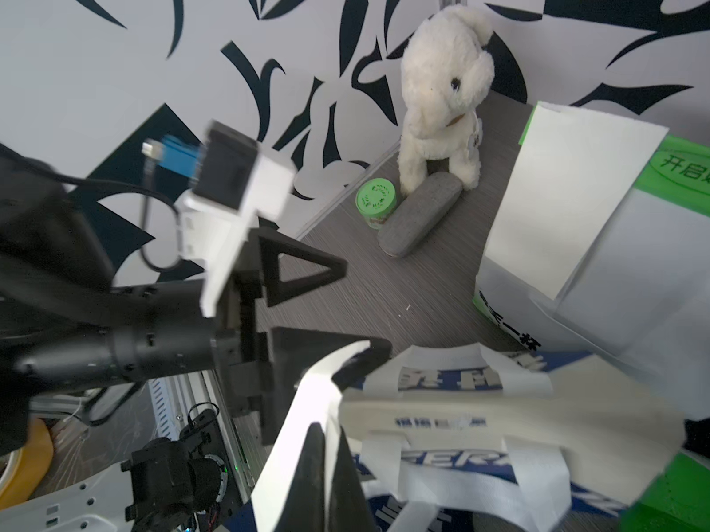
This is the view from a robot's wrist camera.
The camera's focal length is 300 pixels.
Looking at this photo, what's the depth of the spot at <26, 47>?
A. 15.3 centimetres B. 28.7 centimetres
B.
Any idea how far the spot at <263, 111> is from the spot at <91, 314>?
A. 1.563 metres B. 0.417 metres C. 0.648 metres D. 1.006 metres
B.
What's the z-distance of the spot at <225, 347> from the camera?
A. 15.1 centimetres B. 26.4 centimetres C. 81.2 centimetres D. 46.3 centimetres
A.
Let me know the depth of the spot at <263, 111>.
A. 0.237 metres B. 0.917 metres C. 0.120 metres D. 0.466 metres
D.
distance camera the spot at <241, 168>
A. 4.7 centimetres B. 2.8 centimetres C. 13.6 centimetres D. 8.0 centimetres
C.
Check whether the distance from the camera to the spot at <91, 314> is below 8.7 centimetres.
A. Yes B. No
B.
